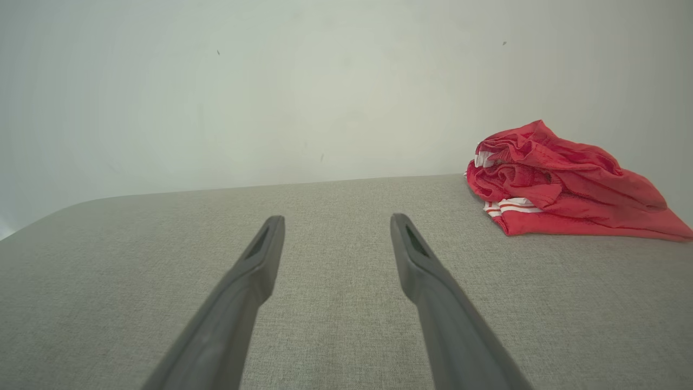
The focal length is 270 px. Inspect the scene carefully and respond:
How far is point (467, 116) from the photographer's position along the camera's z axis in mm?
574

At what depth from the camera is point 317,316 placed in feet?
0.719

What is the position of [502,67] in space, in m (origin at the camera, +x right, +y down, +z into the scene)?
(0.311, -0.298, 0.524)

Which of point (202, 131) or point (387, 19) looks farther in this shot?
point (202, 131)

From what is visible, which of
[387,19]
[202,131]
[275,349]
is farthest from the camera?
[202,131]

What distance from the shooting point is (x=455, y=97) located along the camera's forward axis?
0.559 meters

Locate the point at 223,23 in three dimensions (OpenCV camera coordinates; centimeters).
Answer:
(-25.1, -39.0, 52.7)

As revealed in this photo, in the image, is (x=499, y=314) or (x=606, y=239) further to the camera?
(x=606, y=239)

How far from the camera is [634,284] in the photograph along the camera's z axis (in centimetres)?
22.3

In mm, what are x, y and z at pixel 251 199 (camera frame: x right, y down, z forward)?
(-149, -26, 414)

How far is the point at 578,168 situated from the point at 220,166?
2.265 ft

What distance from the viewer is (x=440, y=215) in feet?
1.106

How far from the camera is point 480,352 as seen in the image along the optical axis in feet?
0.197

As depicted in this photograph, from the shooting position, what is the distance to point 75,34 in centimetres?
54.7

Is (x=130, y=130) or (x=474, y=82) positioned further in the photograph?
(x=130, y=130)

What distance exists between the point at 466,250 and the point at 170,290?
293 millimetres

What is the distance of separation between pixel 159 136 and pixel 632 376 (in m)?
0.857

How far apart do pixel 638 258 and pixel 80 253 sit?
0.605 m

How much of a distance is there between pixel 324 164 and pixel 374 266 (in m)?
0.434

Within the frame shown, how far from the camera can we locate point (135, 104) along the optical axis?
23.94 inches

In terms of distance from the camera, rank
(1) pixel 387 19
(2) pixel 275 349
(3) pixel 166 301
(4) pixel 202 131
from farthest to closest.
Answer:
1. (4) pixel 202 131
2. (1) pixel 387 19
3. (3) pixel 166 301
4. (2) pixel 275 349

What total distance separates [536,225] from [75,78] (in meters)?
0.952

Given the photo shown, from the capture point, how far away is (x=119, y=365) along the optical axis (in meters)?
0.191
